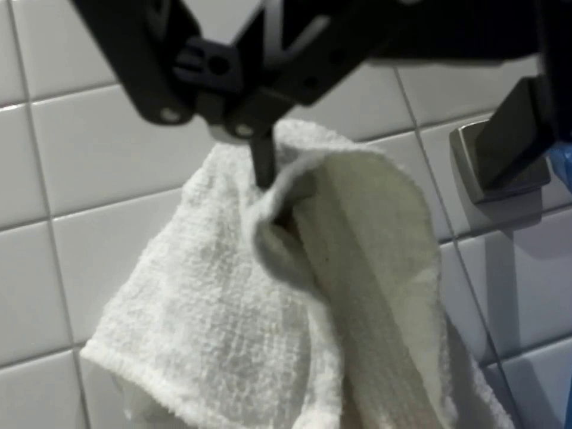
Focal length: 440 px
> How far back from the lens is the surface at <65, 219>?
About 0.167 metres.
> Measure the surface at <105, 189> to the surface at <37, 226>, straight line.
About 0.028 metres.
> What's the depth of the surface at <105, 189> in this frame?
About 0.169 metres.
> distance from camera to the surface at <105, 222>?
About 0.167 metres.
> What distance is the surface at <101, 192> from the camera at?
About 0.169 metres.
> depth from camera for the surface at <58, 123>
About 0.173 metres.
